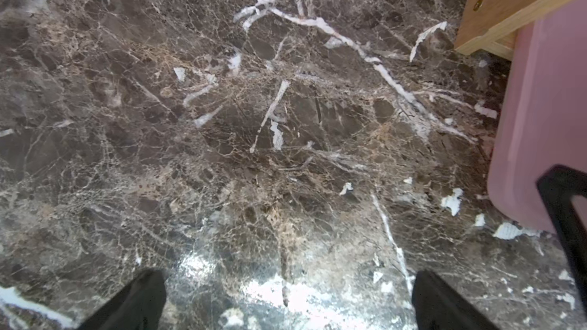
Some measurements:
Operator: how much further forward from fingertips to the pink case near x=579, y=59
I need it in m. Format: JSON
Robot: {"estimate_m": 0.131}
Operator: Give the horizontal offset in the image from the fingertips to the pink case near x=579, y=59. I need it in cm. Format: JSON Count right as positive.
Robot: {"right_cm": 21.1}
